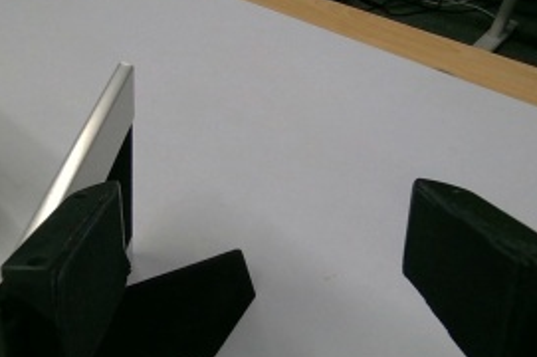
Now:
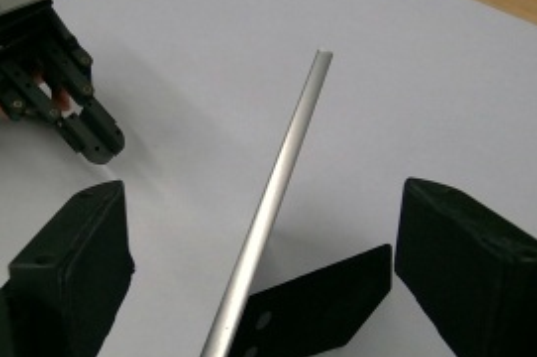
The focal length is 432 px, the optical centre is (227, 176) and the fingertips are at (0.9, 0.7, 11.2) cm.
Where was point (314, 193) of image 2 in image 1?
[182, 211]
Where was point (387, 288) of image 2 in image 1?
[251, 295]
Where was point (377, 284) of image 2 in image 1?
[237, 291]
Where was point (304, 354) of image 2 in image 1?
out of view
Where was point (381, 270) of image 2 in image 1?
[237, 276]
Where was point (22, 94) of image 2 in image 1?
out of view
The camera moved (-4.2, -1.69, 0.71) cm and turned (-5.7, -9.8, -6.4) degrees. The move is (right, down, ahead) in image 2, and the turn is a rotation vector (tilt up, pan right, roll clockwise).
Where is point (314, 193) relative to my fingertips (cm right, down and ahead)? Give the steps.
In image 1: (182, 211)
Lens distortion: small
Without the rotation = (182, 211) rotated by (5.7, 9.8, 6.4) degrees = (255, 167)
Parallax in x = 255 - 314 = -59 px
Pixels from centre = 255 - 227 = 28 px
Depth = (focal length · move right - pixels from centre · move ahead) / parallax = (432 · (-4.2) - 28 · 0.71) / (-59) = (-1814.4 - 19.88) / (-59) = -1834.28 / (-59) = 31.1 cm
Right of the camera = (x - centre x) · depth / focal length = (314 - 227) · 31.1 / 432 = 6.3 cm
Down from the camera = (y - centre y) · depth / focal length = (193 - 176) · 31.1 / 432 = 1.2 cm
From the fingertips = (right, down, depth) - fingertips = (6.3, 1.2, 31.1) - (0.9, 0.7, 11.2) = (5.4, 0.5, 19.9) cm
Between the fingers? no
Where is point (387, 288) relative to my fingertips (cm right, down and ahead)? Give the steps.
In image 1: (251, 295)
Lens distortion: small
Without the rotation = (251, 295) rotated by (5.7, 9.8, 6.4) degrees = (314, 258)
Parallax in x = 314 - 387 = -73 px
Pixels from centre = 314 - 227 = 87 px
Depth = (focal length · move right - pixels from centre · move ahead) / parallax = (432 · (-4.2) - 87 · 0.71) / (-73) = (-1814.4 - 61.77) / (-73) = -1876.17 / (-73) = 25.7 cm
Right of the camera = (x - centre x) · depth / focal length = (387 - 227) · 25.7 / 432 = 9.5 cm
Down from the camera = (y - centre y) · depth / focal length = (288 - 176) · 25.7 / 432 = 6.7 cm
From the fingertips = (right, down, depth) - fingertips = (9.5, 6.7, 25.7) - (0.9, 0.7, 11.2) = (8.6, 6.0, 14.5) cm
Between the fingers? no
